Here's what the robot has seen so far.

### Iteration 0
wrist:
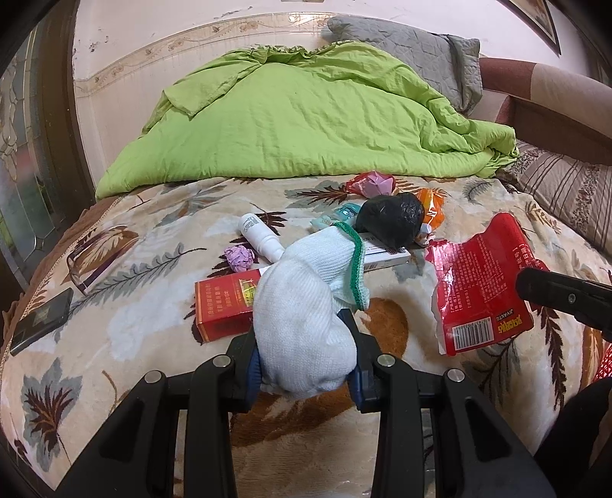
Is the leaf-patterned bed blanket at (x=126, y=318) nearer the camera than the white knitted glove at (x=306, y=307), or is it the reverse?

white knitted glove

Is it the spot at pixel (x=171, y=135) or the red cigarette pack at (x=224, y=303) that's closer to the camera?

red cigarette pack at (x=224, y=303)

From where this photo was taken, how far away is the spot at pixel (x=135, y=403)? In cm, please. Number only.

4.9


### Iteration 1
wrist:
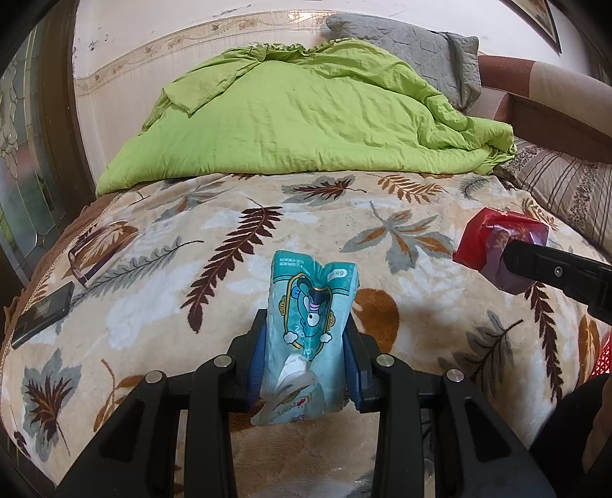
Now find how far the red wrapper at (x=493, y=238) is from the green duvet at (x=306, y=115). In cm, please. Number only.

55.4

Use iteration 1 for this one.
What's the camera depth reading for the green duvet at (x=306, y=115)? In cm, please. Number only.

52.0

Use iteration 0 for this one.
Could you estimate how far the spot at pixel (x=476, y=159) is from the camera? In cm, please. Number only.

49.8

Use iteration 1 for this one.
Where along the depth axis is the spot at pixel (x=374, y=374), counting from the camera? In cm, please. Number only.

7.2

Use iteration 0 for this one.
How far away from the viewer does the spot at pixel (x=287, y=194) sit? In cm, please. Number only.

42.3

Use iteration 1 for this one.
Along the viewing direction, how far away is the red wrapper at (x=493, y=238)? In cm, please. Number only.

9.6

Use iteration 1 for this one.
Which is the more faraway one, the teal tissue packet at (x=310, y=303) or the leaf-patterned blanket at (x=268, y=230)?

leaf-patterned blanket

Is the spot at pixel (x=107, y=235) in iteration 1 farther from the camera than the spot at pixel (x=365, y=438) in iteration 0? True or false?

True

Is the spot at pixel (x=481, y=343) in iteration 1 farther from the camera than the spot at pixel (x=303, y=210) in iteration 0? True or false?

False

